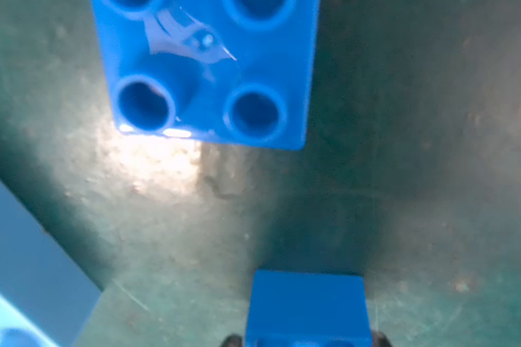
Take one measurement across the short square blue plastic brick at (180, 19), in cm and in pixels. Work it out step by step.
Physical size ≈ 3.5 cm
Edges: (93, 10), (315, 34)
Apparent size = sqrt((315 - 93)^2 + (34 - 10)^2) = 223 px
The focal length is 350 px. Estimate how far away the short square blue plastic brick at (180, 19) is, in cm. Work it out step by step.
Distance from the camera = focal length * physical size / apparent size = 350 * 3.5 / 223 = 5.5 cm
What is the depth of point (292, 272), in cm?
10.3
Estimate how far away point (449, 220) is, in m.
0.093
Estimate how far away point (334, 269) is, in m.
0.103
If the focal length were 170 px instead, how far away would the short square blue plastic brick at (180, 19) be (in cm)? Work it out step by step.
Distance from the camera = focal length * physical size / apparent size = 170 * 3.5 / 223 = 2.7 cm
